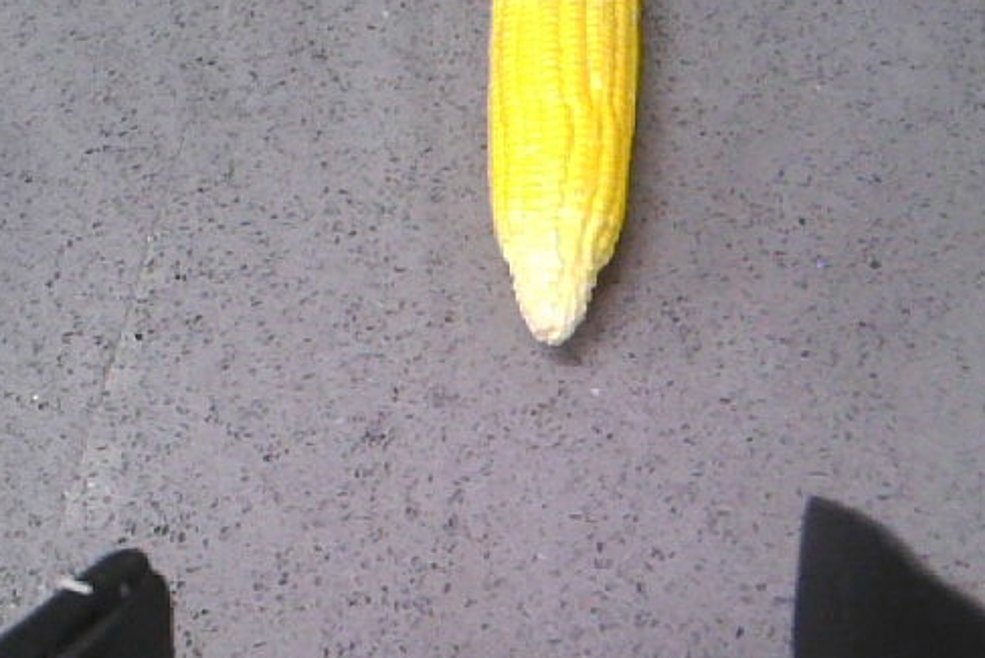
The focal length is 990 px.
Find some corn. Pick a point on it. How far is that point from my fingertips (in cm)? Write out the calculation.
Where the fingertips would meet: at (496, 614), depth ≈ 11.7 cm
Corn: at (565, 9), depth ≈ 32.4 cm
Forward = object depth − fingertip depth = 32.4 − 11.7 = 20.7 cm
Right of the fingertips ≈ 2.8 cm
Down from the fingertips ≈ -13.9 cm
Straight-line distance = √(forward² + right² + down²) = √(20.7² + 2.8² + (-13.9)²) = 25.1 cm
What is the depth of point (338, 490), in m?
0.284
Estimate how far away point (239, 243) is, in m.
0.332
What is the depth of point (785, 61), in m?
0.374
